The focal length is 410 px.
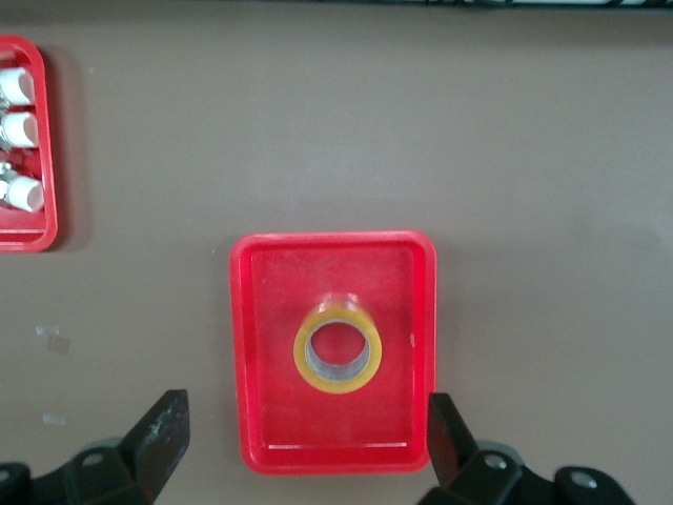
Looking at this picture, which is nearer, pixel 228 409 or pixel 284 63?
pixel 284 63

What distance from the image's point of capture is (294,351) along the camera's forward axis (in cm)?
51.9

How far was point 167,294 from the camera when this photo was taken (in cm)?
55.8

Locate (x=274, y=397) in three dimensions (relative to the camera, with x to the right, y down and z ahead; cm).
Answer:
(-9.1, 20.2, 57.3)

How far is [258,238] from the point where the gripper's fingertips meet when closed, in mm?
378

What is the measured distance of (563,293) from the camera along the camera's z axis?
1.813 ft

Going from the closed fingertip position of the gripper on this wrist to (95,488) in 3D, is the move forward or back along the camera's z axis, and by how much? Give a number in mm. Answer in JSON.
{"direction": "back", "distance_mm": 68}

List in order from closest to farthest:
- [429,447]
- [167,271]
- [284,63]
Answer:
[429,447], [284,63], [167,271]

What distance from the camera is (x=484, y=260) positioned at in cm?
54.8

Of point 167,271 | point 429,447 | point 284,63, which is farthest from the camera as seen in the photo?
point 167,271

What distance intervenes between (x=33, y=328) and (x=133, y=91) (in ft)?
1.174

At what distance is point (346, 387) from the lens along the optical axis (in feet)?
1.706

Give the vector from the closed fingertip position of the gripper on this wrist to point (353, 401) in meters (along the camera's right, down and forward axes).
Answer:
(0.031, 0.148, 0.409)

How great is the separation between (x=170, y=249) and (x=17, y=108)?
0.259 meters

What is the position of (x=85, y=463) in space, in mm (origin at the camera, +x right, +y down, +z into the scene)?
(-65, 54, 103)

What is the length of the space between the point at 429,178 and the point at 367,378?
0.272 metres

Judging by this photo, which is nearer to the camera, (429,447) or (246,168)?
(429,447)

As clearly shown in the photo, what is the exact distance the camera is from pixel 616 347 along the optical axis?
56.1cm

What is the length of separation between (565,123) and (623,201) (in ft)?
0.429

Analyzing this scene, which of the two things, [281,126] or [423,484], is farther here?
[423,484]

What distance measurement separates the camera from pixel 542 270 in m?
0.549

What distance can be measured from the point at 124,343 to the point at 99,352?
0.040 meters

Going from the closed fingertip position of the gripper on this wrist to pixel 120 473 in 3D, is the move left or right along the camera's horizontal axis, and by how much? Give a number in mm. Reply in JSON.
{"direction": "left", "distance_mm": 46}

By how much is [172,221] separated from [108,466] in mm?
481

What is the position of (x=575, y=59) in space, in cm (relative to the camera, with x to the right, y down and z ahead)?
(30.3, -25.0, 51.6)

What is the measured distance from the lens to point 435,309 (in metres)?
0.556

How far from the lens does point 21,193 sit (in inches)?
19.69
